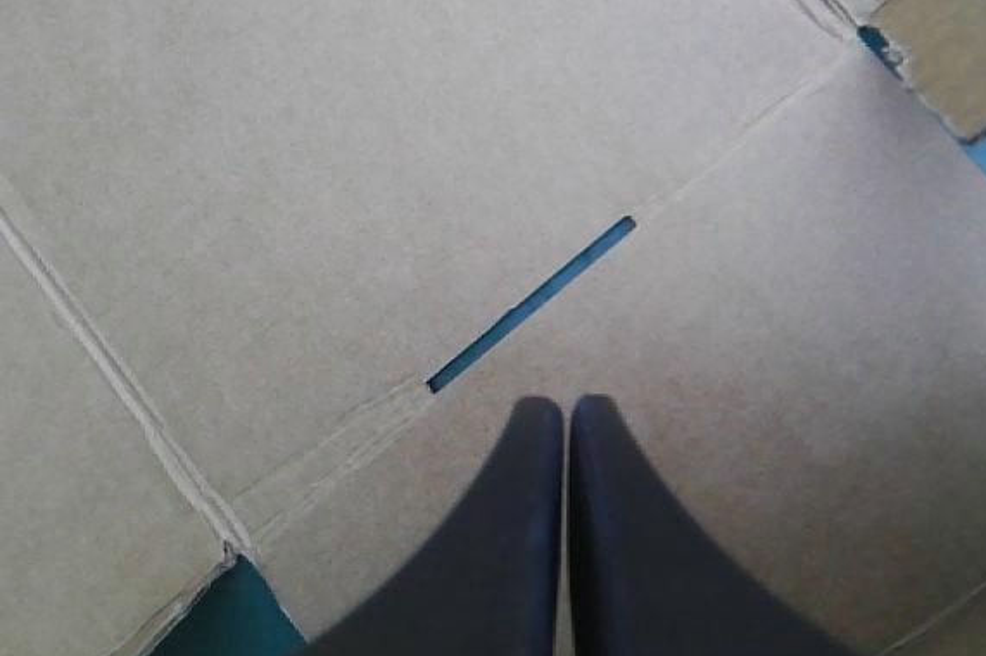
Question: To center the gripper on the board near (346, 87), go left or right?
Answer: left

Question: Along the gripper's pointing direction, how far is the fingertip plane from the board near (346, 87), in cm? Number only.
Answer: 9.4

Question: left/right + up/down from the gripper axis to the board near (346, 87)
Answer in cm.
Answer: left by 4.9, up by 3.5

